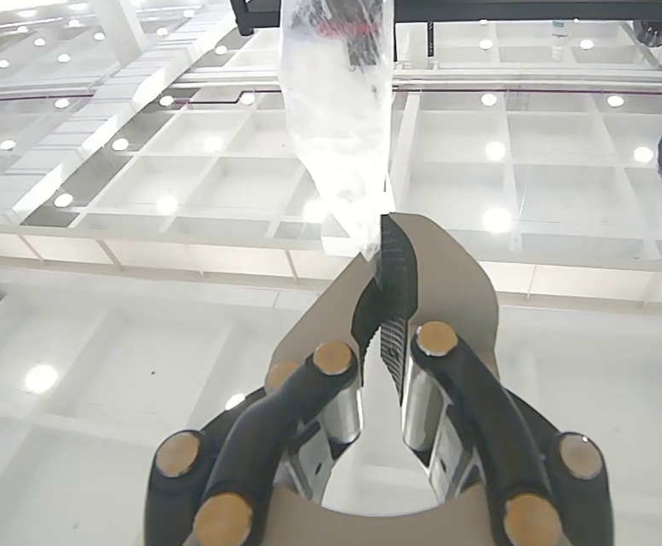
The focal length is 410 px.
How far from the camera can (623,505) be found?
278.9 centimetres

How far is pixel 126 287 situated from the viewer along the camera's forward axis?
5103 millimetres

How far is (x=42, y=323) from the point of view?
204.24 inches

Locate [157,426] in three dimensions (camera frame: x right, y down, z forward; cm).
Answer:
(-161.9, 147.2, 433.5)

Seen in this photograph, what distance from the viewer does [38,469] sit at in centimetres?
447.8

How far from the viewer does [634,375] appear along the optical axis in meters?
3.236

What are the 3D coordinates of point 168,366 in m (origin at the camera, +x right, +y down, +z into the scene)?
(-1.613, 0.974, 4.551)

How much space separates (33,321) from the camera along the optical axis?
17.169 feet

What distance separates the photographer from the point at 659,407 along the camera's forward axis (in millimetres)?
3075

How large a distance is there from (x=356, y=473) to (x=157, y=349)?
242.2cm

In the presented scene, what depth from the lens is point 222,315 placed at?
461.9 cm

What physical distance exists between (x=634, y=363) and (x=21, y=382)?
6.040 m

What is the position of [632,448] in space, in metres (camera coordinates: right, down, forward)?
(2.305, 1.413, 2.995)

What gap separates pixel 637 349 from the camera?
3.323 m

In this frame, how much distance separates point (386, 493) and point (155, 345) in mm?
2752
